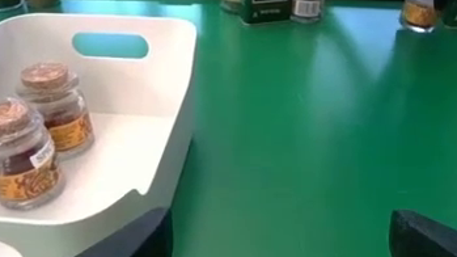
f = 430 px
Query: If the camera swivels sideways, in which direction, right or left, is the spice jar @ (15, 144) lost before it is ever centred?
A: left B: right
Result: B
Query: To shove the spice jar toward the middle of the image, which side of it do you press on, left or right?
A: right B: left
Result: B
